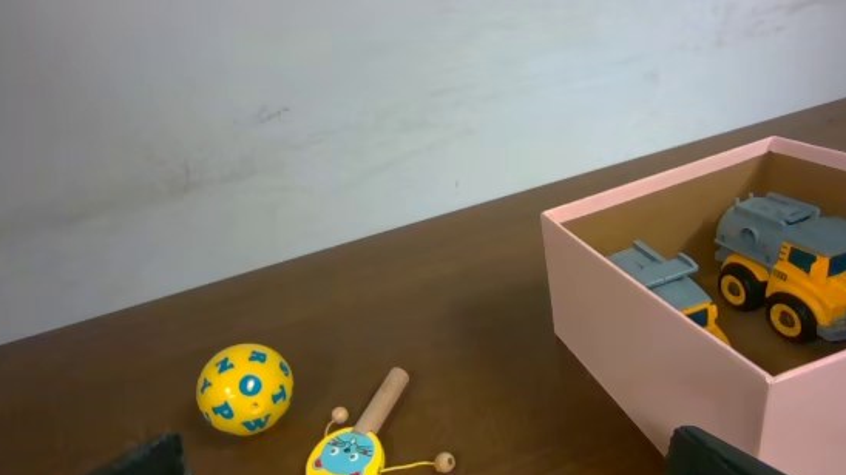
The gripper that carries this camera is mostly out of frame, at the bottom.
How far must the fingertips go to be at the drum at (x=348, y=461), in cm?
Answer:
23.3 cm
